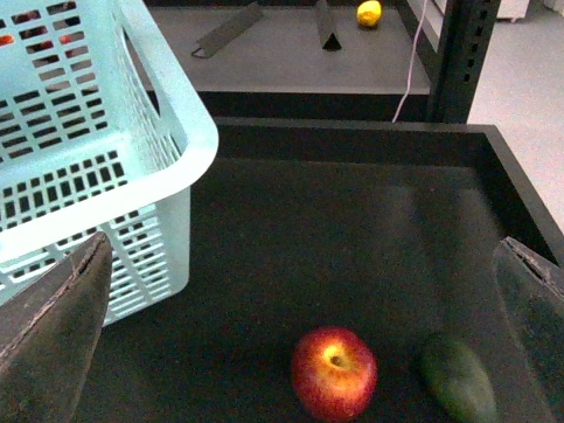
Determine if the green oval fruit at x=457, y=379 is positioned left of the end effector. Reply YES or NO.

NO

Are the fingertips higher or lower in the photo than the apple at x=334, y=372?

higher

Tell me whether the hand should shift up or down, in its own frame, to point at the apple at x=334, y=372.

down

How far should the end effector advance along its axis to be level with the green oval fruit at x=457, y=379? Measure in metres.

0.189 metres

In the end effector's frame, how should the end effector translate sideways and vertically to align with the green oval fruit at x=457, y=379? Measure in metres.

0.171 metres right; 0.332 metres down

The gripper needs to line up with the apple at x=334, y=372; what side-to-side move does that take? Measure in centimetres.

5.5 centimetres right

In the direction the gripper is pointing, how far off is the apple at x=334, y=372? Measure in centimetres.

18.5 centimetres

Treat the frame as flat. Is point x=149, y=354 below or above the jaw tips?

below

